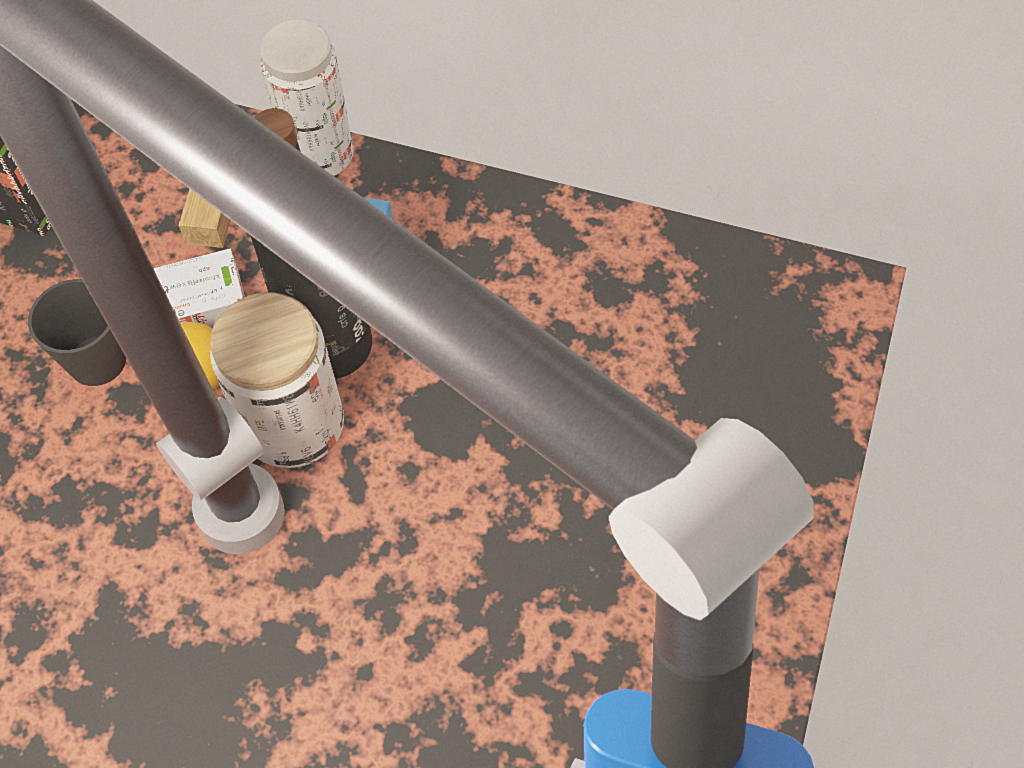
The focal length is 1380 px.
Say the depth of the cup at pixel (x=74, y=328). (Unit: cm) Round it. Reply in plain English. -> The camera is 122 cm from the cup at pixel (x=74, y=328).
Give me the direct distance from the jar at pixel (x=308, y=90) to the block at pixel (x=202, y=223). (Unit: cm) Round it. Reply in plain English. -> Roughly 16 cm in a straight line.
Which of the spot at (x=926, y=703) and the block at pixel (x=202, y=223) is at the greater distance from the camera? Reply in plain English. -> The spot at (x=926, y=703) is further away.
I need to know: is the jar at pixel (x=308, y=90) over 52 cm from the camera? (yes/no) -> Yes
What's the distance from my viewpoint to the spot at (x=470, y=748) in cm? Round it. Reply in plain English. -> It's 106 cm away.
